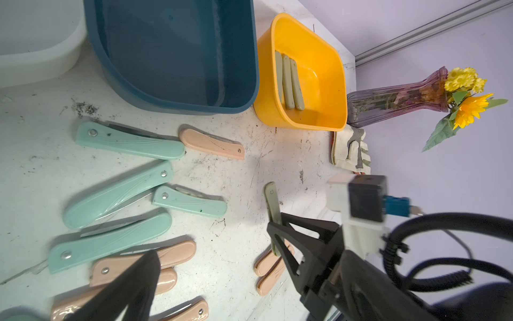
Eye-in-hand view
Distance from the claw tips to the yellow box at [289, 38] is estimated at 34.7cm.
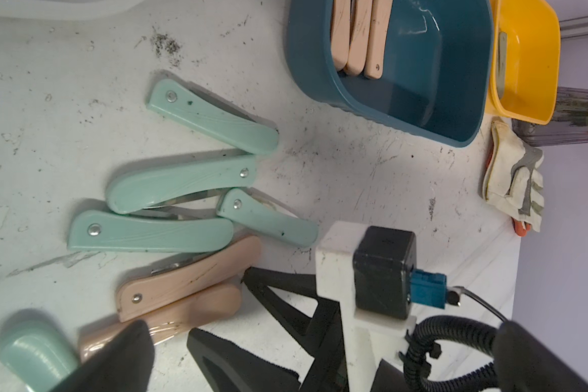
Distance from the claw tips to the teal storage box at [428, 93] is estimated at 36.0cm.
